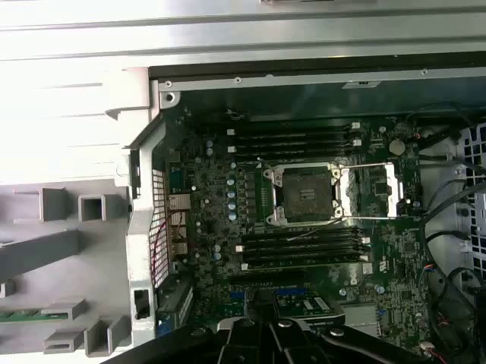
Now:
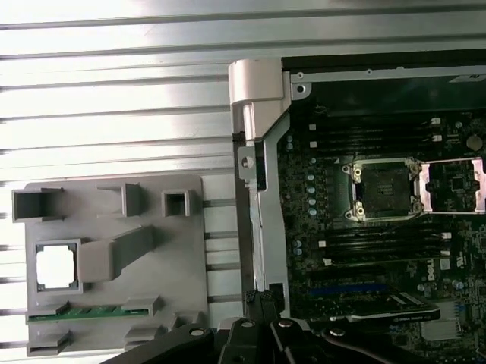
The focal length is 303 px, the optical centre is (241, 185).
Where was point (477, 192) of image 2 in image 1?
[389, 197]
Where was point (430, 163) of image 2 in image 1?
[349, 167]
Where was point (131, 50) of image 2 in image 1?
[59, 55]
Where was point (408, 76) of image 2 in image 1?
[278, 84]
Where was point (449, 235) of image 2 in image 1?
[367, 240]
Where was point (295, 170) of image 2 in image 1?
[216, 174]
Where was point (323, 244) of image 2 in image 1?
[240, 249]
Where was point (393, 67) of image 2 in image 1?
[262, 75]
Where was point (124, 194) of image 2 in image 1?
[41, 199]
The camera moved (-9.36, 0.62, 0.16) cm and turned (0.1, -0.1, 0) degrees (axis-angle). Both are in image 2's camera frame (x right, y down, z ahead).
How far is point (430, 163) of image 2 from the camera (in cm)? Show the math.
Match in image 1: (349, 167)
Lens distortion: small
Without the rotation = (349, 167) rotated by (-0.1, 0.1, 0) degrees = (350, 168)
Disparity in x = 350 - 430 = -80 px
Pixels from centre = 350 - 241 = 109 px
Depth = (focal length * move right - pixels from centre * move ahead) / disparity = (303 * (-9.36) - 109 * 0.16) / (-80) = (-2836.08 - 17.44) / (-80) = -2853.52 / (-80) = 35.7 cm
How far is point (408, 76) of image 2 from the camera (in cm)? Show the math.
Match in image 1: (278, 84)
Lens distortion: small
Without the rotation = (278, 84) rotated by (-0.1, 0.1, 0) degrees = (279, 85)
Disparity in x = 279 - 408 = -129 px
Pixels from centre = 279 - 241 = 38 px
Depth = (focal length * move right - pixels from centre * move ahead) / disparity = (303 * (-9.36) - 38 * 0.16) / (-129) = (-2836.08 - 6.08) / (-129) = -2842.16 / (-129) = 22.0 cm
